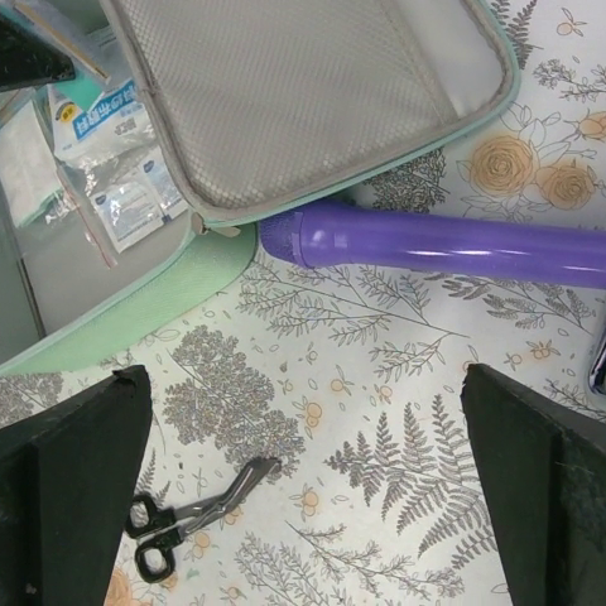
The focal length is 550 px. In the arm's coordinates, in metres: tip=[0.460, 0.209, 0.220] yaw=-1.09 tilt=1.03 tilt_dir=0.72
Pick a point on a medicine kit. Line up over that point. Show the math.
Medicine kit: at (298, 94)
Spot straight below the gripper: (438, 372)
Gap right in the image ≈ -0.067 m
Gap up in the image ≈ 0.168 m
Image right, in the arm's axes = (cos(yaw), sin(yaw)) = (cos(-1.09), sin(-1.09)) = (0.462, -0.887)
Image up, in the arm's axes = (-sin(yaw), cos(yaw)) = (0.887, 0.462)
Move = gap right * image right + gap up * image up = -0.067 * (0.462, -0.887) + 0.168 * (0.887, 0.462) = (0.118, 0.137) m
New position = tip + move = (0.460, 0.209) + (0.118, 0.137) = (0.578, 0.346) m
Length of the move = sqrt(0.118^2 + 0.137^2) = 0.181 m
Lined up already (within 0.02 m)? 0.181 >= 0.02, so no
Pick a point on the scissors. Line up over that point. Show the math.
Scissors: at (212, 508)
Spot straight below the gripper: (438, 372)
Gap right in the image ≈ -0.166 m
Gap up in the image ≈ -0.097 m
Image right, in the arm's axes = (cos(yaw), sin(yaw)) = (cos(-1.09), sin(-1.09)) = (0.462, -0.887)
Image up, in the arm's axes = (-sin(yaw), cos(yaw)) = (0.887, 0.462)
Move = gap right * image right + gap up * image up = -0.166 * (0.462, -0.887) + (-0.097) * (0.887, 0.462) = (-0.163, 0.102) m
New position = tip + move = (0.460, 0.209) + (-0.163, 0.102) = (0.297, 0.311) m
Length of the move = sqrt((-0.163)^2 + 0.102^2) = 0.192 m
Lined up already (within 0.02 m)? 0.192 >= 0.02, so no
